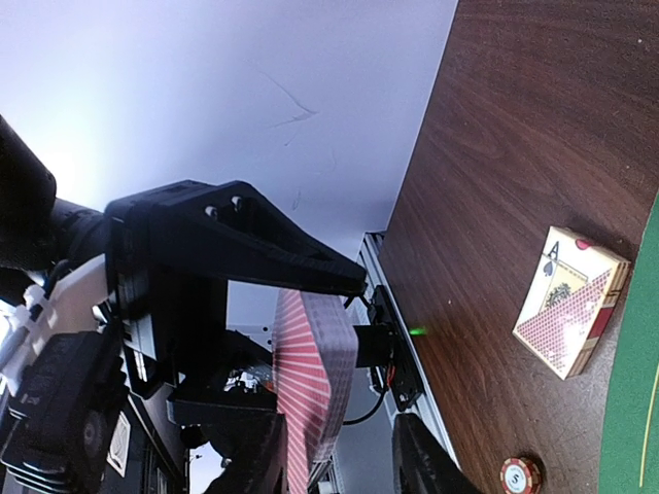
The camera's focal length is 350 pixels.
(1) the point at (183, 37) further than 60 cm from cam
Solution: no
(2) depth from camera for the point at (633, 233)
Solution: Approximately 16.6 cm.
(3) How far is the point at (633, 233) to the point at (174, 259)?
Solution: That's roughly 25.3 cm.
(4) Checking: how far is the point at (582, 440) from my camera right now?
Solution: Looks like 18.1 cm.
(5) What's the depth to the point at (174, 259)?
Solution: 11.4 cm or so.
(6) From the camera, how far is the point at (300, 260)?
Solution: Estimated at 12.4 cm.
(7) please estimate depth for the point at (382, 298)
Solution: That's 53.9 cm.
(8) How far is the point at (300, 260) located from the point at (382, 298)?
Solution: Estimated: 43.1 cm.
